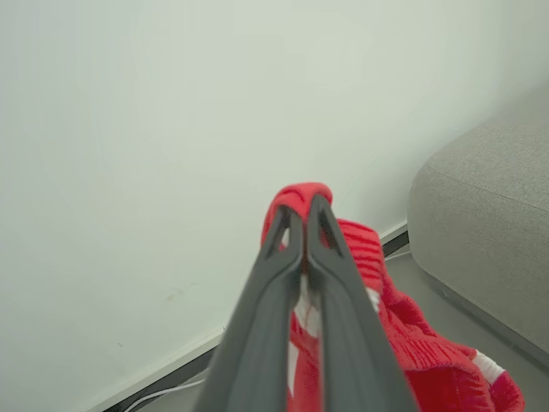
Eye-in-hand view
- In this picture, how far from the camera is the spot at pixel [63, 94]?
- 440 millimeters from the camera.
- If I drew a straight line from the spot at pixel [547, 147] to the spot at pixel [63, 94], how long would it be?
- Just about 667 millimeters.
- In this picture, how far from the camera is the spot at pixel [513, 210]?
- It's 438 millimeters away.
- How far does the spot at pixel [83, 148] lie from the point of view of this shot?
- Somewhere near 476 millimeters.
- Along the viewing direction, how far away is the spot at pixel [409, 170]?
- 768 millimeters.
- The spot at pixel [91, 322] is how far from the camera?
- About 575 millimeters from the camera.
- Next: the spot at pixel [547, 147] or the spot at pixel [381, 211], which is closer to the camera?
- Should be the spot at pixel [547, 147].
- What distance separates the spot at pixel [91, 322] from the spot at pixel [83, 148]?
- Just about 287 millimeters.
